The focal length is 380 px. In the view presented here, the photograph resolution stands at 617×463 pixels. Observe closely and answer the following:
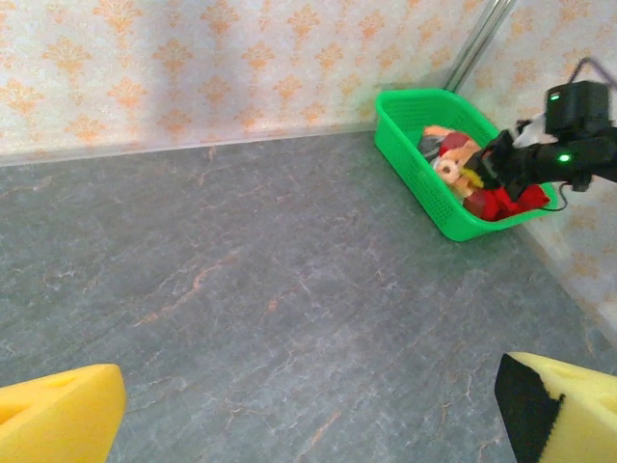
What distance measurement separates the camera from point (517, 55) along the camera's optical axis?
76.1 cm

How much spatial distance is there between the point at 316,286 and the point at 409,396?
202 millimetres

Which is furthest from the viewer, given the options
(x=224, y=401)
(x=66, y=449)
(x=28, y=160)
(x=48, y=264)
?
(x=28, y=160)

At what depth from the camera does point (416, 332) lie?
0.585 metres

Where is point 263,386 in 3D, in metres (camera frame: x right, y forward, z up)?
(-0.051, 0.480, -0.196)

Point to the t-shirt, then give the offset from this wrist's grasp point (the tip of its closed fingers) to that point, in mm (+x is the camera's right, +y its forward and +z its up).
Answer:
(492, 204), offset (343, 595, 87)

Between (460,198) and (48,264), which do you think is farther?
(460,198)

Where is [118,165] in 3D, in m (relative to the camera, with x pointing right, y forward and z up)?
(-0.312, 0.634, 0.113)

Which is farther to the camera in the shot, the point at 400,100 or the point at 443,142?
the point at 400,100

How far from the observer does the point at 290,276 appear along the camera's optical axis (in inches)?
23.18

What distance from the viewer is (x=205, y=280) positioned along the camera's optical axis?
54.9 centimetres

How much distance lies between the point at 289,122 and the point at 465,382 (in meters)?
0.580

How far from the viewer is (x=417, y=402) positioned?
51.8cm

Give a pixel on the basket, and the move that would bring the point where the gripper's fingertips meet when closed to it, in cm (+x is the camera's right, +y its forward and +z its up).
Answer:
(415, 164), offset (20.9, 62.2, 16.3)

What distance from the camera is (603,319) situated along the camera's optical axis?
0.704 m

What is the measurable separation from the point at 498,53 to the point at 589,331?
1.894 ft

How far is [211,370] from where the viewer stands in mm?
475

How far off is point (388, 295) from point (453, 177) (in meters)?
0.258

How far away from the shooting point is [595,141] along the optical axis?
1.460ft
